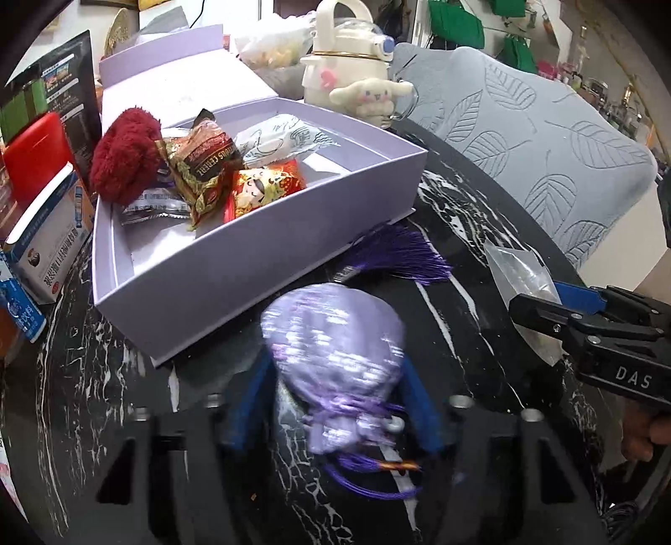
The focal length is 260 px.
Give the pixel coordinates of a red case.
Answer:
(38, 168)

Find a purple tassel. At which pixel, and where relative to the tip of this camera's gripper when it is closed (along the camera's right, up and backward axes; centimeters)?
(403, 258), offset (4.7, 5.2, -4.0)

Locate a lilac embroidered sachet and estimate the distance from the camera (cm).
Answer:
(336, 340), 9.9 cm

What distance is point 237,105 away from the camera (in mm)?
234

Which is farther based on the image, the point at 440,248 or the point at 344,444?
the point at 440,248

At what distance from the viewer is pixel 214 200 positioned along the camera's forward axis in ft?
0.54

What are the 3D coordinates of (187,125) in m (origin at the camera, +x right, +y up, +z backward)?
(-0.161, 0.173, -0.209)

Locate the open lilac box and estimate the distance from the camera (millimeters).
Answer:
(269, 268), 134 millimeters

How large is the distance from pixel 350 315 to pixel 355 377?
0.088 ft

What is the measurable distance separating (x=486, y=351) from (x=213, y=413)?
145mm

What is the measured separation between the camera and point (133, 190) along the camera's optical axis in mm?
138

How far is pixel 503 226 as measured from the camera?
8.33 inches

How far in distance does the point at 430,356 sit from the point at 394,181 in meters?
0.11

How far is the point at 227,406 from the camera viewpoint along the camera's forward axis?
0.07 metres

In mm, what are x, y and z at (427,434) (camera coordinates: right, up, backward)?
(28, -46, -65)

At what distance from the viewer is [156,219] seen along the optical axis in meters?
0.18

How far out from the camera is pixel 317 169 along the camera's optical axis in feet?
0.77

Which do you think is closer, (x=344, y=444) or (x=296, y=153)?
(x=344, y=444)

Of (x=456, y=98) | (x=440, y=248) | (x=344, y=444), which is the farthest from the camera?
(x=456, y=98)

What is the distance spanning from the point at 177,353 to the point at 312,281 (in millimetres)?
92

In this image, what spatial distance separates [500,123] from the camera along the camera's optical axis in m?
0.31
